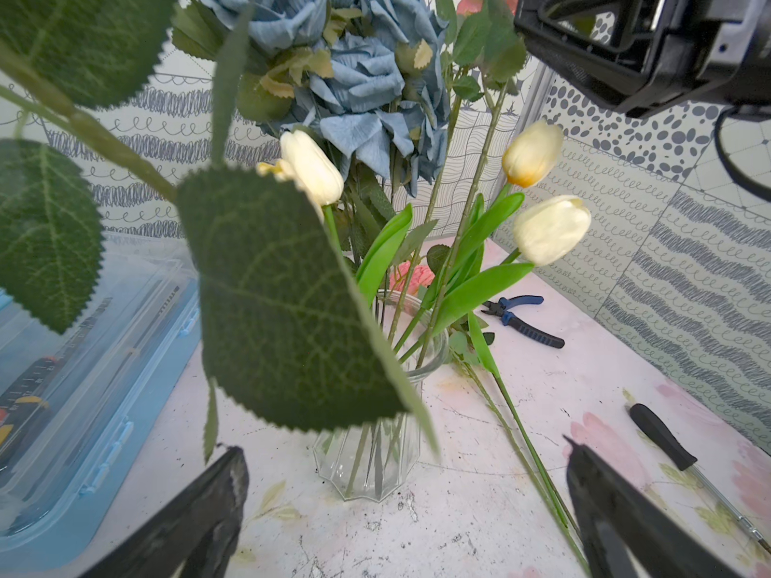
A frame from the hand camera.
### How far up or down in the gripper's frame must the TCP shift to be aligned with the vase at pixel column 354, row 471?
Down by 19.0cm.

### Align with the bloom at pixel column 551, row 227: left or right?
Right.

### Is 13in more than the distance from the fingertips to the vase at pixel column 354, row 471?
Yes.

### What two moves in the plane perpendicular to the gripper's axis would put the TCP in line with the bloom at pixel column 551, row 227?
Right by 8.4cm; up by 2.9cm.

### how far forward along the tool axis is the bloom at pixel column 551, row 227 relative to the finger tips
About 12.0cm.

